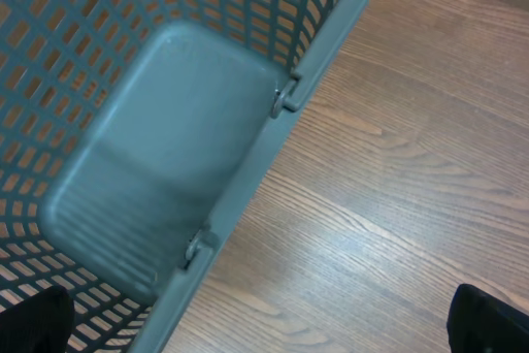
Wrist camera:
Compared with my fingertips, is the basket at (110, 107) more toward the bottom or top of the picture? Top
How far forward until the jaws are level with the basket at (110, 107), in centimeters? Around 39.9 cm
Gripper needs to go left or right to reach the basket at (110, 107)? Left
